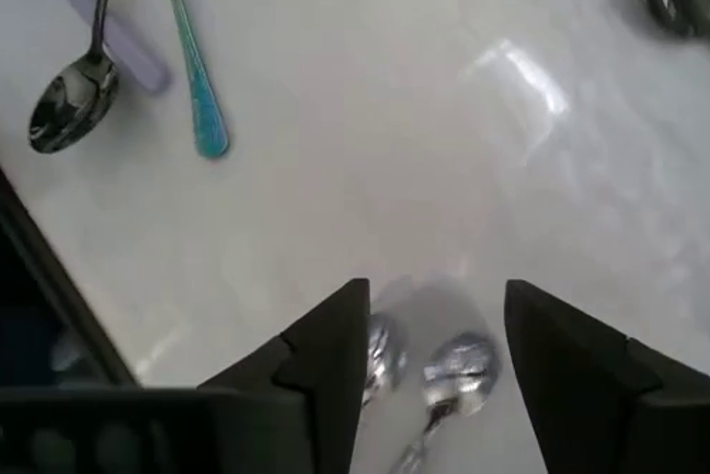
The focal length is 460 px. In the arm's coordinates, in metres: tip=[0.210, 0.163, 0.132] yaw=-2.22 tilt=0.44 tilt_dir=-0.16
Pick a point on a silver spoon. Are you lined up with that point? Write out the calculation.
Silver spoon: at (78, 97)
Spot straight below the gripper: (472, 263)
Offset right in the image ≈ -0.211 m
Offset up in the image ≈ 0.090 m
Image right, in the arm's axes = (cos(yaw), sin(yaw)) = (cos(-2.22), sin(-2.22)) = (-0.605, -0.797)
Image up, in the arm's axes = (-sin(yaw), cos(yaw)) = (0.797, -0.605)
Move = offset right · image right + offset up · image up = -0.211 · (-0.605, -0.797) + 0.090 · (0.797, -0.605) = (0.199, 0.114) m
Target = tip + move = (0.210, 0.163) + (0.199, 0.114) = (0.409, 0.277) m
Length of the move = √(0.199² + 0.114²) = 0.229 m
Lined up (within 0.02 m)? 0.229 ≥ 0.02, so no
